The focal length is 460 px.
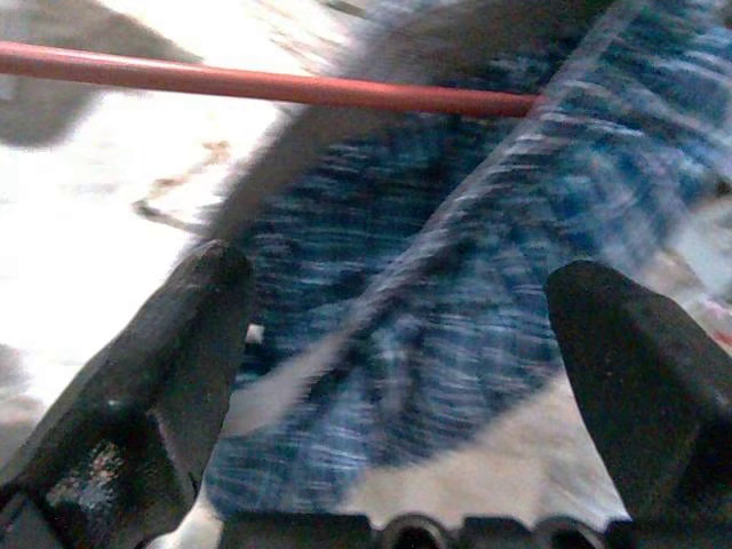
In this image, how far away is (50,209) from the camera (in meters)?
0.840

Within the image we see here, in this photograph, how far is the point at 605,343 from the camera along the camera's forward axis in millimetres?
78

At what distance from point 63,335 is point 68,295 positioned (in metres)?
0.072

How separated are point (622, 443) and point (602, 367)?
12 mm

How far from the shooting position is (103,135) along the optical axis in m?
0.959

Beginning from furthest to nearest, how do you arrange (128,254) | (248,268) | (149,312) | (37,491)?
1. (128,254)
2. (248,268)
3. (149,312)
4. (37,491)

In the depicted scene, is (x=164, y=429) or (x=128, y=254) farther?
(x=128, y=254)

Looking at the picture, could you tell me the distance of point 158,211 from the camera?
0.928 metres

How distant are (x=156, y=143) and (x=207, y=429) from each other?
3.538 ft

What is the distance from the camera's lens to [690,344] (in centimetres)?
6.4

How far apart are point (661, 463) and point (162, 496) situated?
0.069 metres

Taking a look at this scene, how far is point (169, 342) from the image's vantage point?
0.064m

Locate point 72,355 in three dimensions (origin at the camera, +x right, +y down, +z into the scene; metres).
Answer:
(-0.471, 0.138, 0.745)

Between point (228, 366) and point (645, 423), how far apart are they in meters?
0.066

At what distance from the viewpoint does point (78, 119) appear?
0.950 meters

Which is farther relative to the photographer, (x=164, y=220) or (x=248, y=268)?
(x=164, y=220)

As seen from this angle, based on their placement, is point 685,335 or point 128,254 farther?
point 128,254

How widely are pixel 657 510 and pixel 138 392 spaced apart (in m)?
0.072

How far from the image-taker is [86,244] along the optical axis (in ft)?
2.751

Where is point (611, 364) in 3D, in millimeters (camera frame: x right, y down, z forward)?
(41, 16, 77)

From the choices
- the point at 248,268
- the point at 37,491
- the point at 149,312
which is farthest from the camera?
the point at 248,268

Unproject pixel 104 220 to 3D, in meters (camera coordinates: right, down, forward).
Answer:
(-0.492, -0.093, 0.873)

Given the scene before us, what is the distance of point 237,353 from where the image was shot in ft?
0.282
